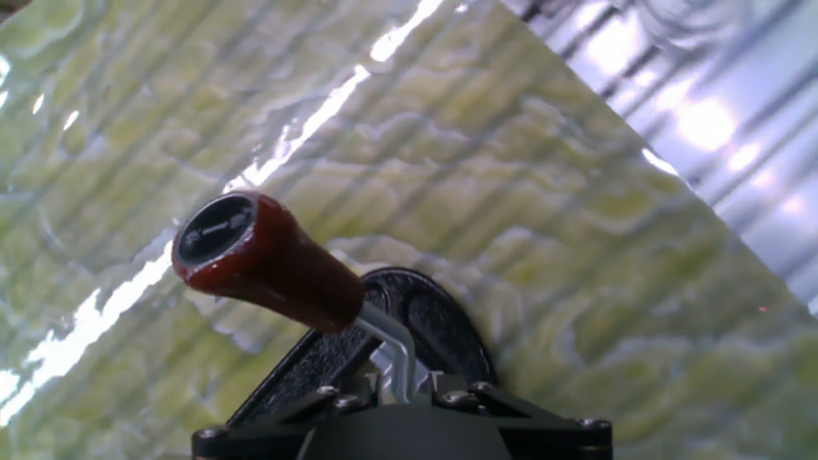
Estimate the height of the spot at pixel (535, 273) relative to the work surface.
It's 0.0in up.

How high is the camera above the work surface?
The camera is at 16.1in.

